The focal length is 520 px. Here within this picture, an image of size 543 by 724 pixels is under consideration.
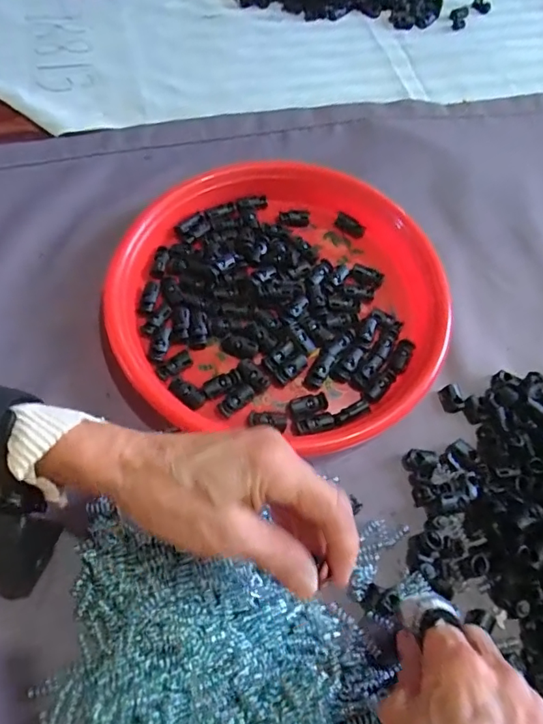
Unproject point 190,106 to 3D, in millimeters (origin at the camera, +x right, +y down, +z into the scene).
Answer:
(-82, -257, 510)

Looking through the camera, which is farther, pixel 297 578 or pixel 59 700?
pixel 59 700

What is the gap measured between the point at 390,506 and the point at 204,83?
0.459m

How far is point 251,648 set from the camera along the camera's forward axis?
0.967 ft

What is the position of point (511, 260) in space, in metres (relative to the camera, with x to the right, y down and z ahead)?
(0.210, -0.089, 0.450)

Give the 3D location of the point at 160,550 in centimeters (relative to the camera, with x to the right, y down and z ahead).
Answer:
(-6.6, 11.2, 30.8)

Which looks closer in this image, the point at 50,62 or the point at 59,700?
the point at 59,700

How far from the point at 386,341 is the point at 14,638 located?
1.025 ft

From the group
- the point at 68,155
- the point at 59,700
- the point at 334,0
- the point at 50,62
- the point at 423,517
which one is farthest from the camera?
the point at 334,0

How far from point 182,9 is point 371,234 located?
0.389 m

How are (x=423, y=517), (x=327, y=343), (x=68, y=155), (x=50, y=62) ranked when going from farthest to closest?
(x=50, y=62) → (x=68, y=155) → (x=327, y=343) → (x=423, y=517)

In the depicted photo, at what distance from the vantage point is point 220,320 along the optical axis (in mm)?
390

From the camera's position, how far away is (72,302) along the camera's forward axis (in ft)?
1.288

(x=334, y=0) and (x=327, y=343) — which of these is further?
(x=334, y=0)

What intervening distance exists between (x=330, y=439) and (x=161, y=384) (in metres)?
0.127

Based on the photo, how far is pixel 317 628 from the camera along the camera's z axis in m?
0.313

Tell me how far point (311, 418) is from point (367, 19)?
496 millimetres

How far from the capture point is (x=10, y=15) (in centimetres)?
57.2

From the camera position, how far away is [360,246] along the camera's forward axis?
0.449 metres

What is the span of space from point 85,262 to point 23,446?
0.215 m

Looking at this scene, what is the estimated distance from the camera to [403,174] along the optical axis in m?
0.476

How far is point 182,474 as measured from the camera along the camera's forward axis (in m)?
0.239

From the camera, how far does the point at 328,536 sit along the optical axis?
249 mm
